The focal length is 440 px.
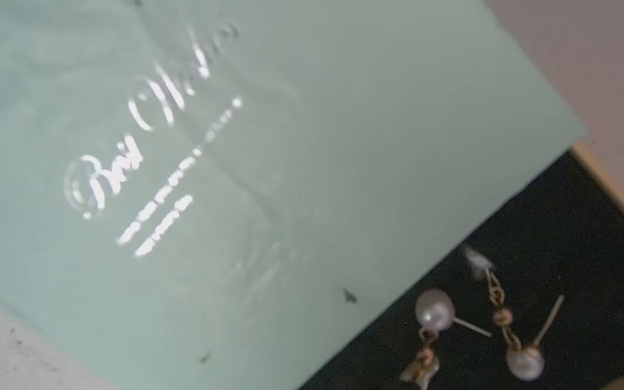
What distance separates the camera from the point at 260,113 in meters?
0.069

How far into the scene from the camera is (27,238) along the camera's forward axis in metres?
0.081

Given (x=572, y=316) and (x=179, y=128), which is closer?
(x=179, y=128)

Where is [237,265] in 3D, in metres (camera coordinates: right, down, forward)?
(-0.013, 0.011, 0.080)

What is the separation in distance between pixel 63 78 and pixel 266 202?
3.6 centimetres

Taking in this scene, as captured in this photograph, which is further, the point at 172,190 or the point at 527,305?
the point at 527,305

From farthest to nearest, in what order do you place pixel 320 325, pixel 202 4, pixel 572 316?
pixel 572 316 > pixel 320 325 > pixel 202 4

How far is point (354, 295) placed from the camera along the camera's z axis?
84 mm

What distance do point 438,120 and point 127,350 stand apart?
0.236ft

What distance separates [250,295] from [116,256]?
0.024m

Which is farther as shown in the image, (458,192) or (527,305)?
(527,305)

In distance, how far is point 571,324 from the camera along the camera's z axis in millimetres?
113

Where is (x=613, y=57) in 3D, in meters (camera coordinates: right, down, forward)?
(0.068, -0.029, 0.093)

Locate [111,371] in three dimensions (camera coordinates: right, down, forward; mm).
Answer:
(-38, 31, 91)

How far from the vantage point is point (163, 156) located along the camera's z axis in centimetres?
7.3

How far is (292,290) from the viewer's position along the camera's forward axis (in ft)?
0.267

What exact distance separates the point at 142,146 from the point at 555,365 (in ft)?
0.369

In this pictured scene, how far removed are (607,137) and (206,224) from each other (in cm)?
9.4

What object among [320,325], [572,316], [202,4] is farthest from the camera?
[572,316]

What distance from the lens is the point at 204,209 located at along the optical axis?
2.99 inches

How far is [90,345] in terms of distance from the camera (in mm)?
89

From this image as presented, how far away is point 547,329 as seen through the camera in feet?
0.374
